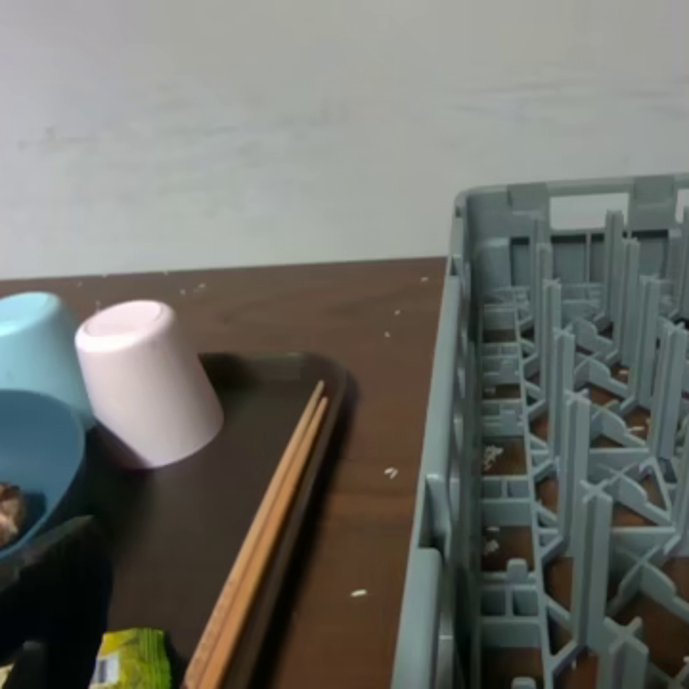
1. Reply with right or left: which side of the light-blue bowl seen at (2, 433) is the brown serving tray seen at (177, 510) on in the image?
right
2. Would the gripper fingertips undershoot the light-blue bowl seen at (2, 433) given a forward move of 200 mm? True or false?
true
